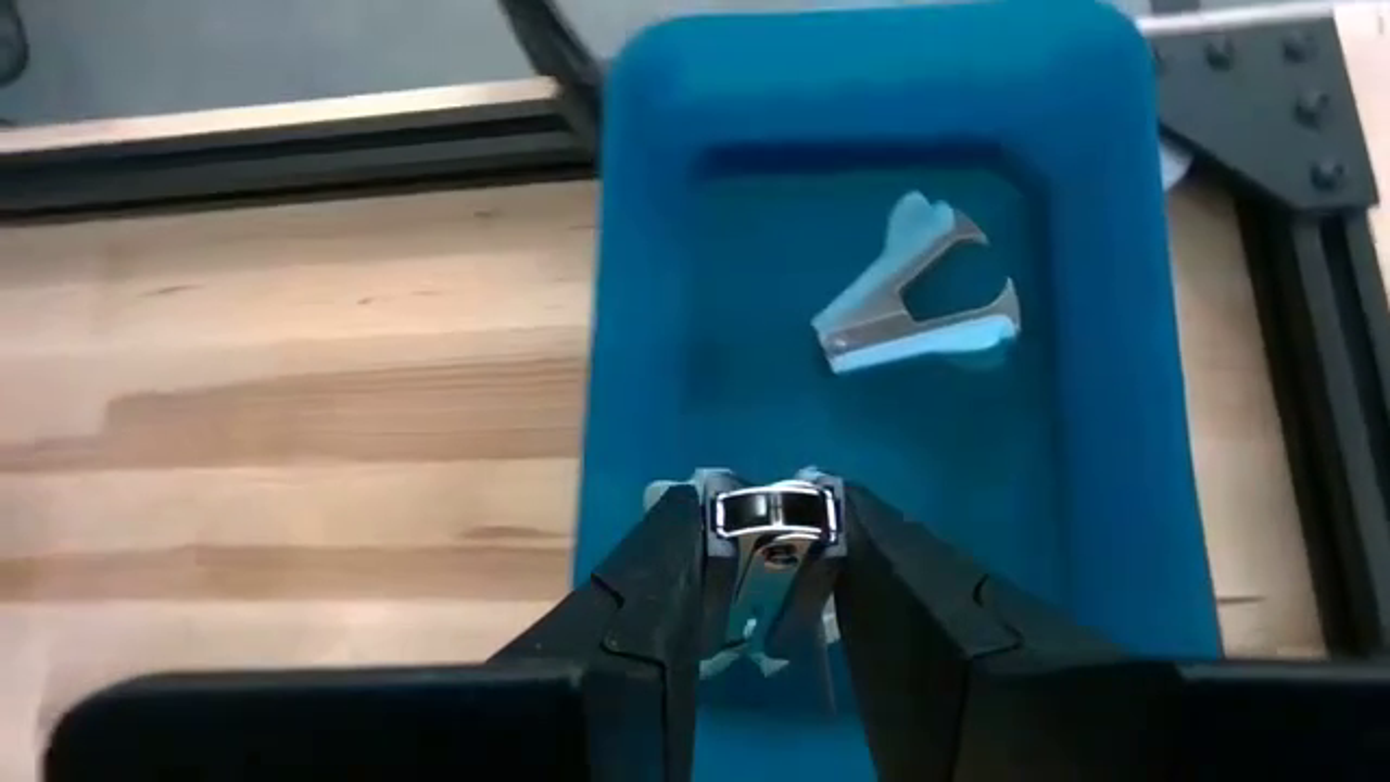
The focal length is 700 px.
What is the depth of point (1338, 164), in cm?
18.7
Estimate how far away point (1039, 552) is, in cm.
19.3
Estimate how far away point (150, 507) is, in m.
0.24
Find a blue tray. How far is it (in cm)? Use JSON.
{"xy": [789, 118], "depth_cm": 20.4}
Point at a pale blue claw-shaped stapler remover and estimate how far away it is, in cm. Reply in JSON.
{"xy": [872, 333], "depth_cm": 20.4}
